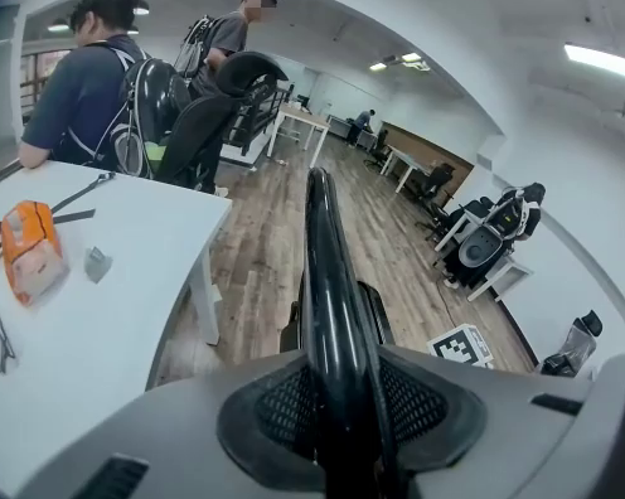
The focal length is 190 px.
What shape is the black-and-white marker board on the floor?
Square or rectangular
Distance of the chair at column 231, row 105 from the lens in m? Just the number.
0.49
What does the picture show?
A wide-angle view of a bright office-like room with wood-look flooring, white tables, black chairs and several people, some wearing backpack-like gear, with a black and grey gripper in the foreground.
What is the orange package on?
A white table
